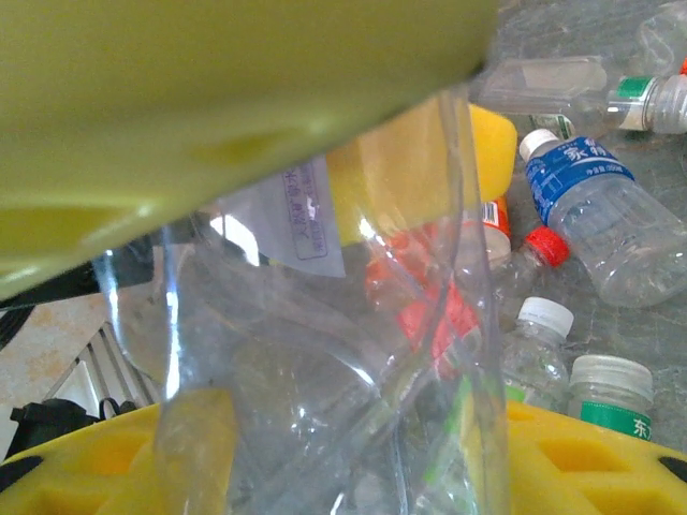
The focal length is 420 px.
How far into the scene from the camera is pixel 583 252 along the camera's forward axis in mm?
269

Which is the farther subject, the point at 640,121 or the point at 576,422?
the point at 640,121

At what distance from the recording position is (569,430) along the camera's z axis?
71mm

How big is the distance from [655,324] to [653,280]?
0.039m

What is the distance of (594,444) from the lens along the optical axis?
0.069m

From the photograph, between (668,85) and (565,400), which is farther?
(668,85)

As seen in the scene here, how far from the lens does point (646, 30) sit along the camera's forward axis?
0.328 meters

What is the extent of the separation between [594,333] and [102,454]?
0.304 m

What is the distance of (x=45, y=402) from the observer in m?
0.397

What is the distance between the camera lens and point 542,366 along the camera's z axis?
25.7 cm

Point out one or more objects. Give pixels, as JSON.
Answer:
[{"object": "crumpled clear bottle", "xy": [268, 359]}]

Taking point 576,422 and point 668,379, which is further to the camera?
point 668,379

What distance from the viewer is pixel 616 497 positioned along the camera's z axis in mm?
58

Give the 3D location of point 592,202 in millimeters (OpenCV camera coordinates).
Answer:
(159, -34, 271)

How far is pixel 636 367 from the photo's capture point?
231 millimetres

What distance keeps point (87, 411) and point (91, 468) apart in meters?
0.652

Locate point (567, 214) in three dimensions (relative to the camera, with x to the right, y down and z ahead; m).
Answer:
(0.148, -0.027, 0.282)

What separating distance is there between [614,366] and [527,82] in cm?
25.7
